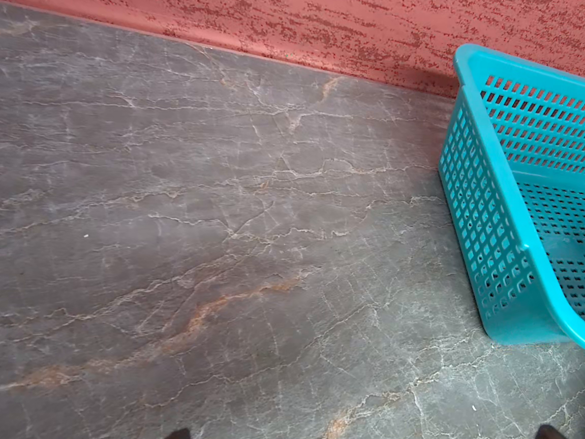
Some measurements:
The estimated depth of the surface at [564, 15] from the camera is 14.8 inches.
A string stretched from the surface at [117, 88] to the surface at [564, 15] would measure 19.3 inches.
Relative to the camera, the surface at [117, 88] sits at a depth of 13.4 inches.
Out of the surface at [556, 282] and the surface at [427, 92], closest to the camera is the surface at [556, 282].
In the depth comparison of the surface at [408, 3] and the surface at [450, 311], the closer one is the surface at [450, 311].
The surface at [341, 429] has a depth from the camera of 8.3 inches.
